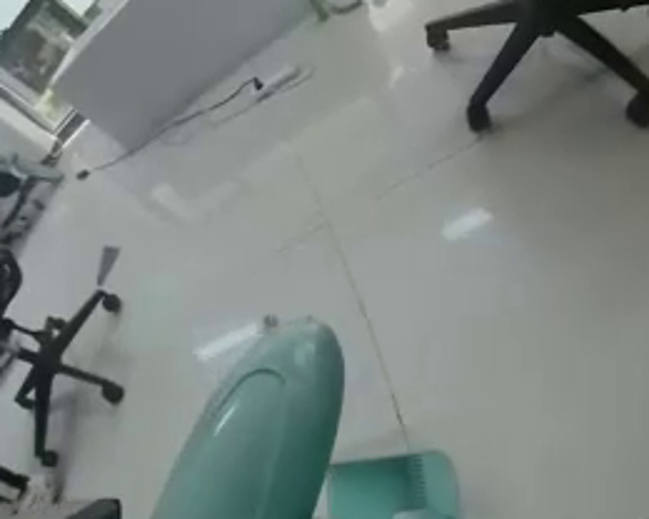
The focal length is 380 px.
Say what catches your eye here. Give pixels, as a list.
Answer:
- pan (400,492)

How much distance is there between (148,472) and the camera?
121.7 cm

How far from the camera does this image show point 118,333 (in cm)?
176.3

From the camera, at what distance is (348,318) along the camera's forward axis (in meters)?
1.27

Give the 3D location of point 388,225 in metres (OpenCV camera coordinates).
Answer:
(0.221, -0.116, 1.405)

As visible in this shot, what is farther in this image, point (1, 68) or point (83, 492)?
point (1, 68)

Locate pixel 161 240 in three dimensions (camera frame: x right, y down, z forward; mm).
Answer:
(-893, -124, 2009)

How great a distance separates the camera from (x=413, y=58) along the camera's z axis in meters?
1.84

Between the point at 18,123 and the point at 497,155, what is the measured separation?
5.33m

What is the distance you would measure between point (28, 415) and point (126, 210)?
5.232ft

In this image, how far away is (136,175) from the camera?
264.6cm

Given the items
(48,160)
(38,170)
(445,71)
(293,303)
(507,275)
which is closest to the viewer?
(507,275)

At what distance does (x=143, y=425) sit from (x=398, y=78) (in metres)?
1.92

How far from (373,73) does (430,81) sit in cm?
32.0

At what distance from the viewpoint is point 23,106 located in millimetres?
4033

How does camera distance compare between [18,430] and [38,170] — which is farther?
[38,170]

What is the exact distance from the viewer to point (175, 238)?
194.9 cm

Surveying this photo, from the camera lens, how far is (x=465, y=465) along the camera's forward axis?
2.998ft
